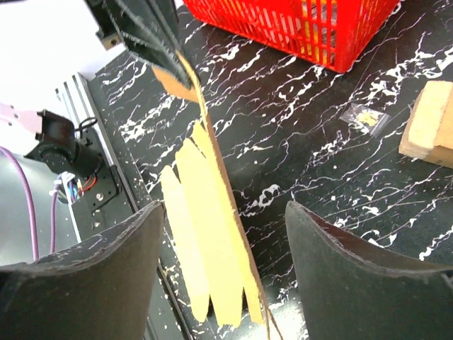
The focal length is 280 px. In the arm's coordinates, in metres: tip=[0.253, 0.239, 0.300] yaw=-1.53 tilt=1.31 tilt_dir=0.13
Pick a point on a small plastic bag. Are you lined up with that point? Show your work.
Small plastic bag: at (369, 120)
Going straight down, the gripper lands at: (293, 263)
Offset right in the image ≈ 0.137 m
Offset up in the image ≈ 0.202 m
Image right, in the arm's axes = (cos(yaw), sin(yaw)) = (cos(-1.53), sin(-1.53)) = (0.041, -0.999)
Image up, in the arm's axes = (-sin(yaw), cos(yaw)) = (0.999, 0.041)
Move = offset right × image right + offset up × image up = 0.137 × (0.041, -0.999) + 0.202 × (0.999, 0.041) = (0.207, -0.129) m
Goal = tip + move = (0.253, 0.239) + (0.207, -0.129) = (0.460, 0.110) m
Length of the move = √(0.207² + (-0.129)²) = 0.244 m
Lined up (within 0.02 m)? 0.244 ≥ 0.02, so no
